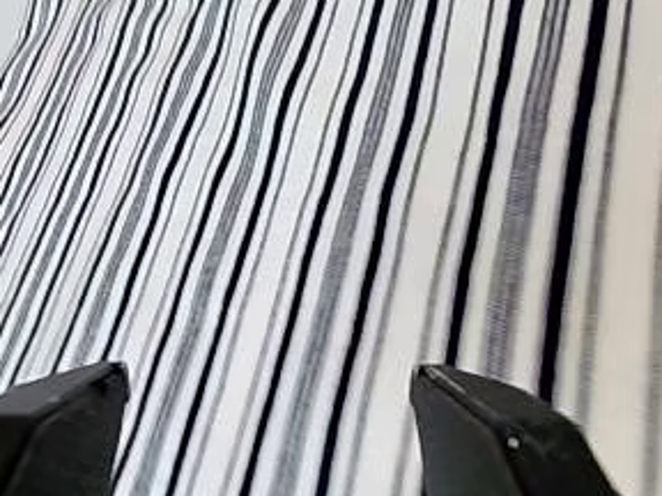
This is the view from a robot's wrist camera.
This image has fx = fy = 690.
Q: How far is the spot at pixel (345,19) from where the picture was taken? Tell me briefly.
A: 22.7 centimeters.
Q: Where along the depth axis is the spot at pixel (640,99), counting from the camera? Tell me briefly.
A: 15.8 centimeters.
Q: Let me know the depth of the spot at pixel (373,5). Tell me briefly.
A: About 22.3 centimeters.
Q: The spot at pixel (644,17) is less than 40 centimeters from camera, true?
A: Yes
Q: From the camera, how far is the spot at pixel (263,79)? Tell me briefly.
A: Close to 23.6 centimeters.
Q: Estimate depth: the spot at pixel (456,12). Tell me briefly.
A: Approximately 20.3 centimeters.
